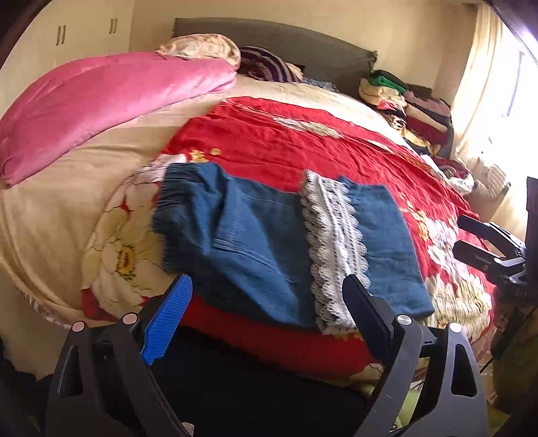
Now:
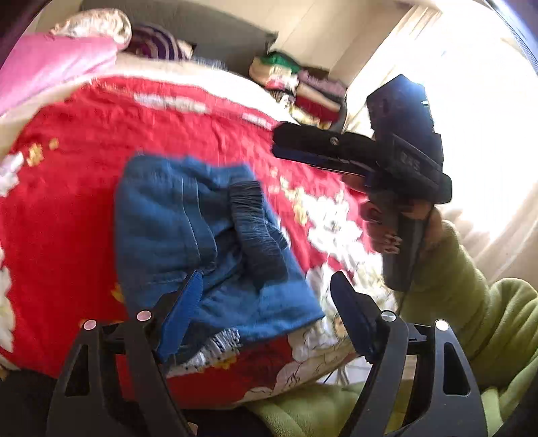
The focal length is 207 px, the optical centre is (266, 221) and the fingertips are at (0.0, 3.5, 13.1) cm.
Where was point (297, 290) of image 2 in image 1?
[417, 289]
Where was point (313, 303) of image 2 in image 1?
[427, 300]
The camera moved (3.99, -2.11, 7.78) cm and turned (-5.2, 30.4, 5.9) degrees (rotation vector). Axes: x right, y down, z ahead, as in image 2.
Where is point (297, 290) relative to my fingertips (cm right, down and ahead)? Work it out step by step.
In image 1: (417, 289)
Lens distortion: too large to triangulate
Estimated depth ≈ 20.9 cm
Right of the camera ≈ 3.2 cm
Down from the camera ≈ 7.2 cm
Offset = (right, down, depth) - fingertips = (3.2, 7.2, 20.9) - (0.0, 3.5, 13.1) = (3.2, 3.7, 7.8) cm
Between the fingers? no
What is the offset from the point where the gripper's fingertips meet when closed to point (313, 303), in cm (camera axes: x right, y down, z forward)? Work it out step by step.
In image 1: (427, 300)
Lens distortion: too large to triangulate
Estimated depth ≈ 20.2 cm
Right of the camera ≈ 4.9 cm
Down from the camera ≈ 8.5 cm
Offset = (right, down, depth) - fingertips = (4.9, 8.5, 20.2) - (0.0, 3.5, 13.1) = (4.9, 5.0, 7.1) cm
Between the fingers? no
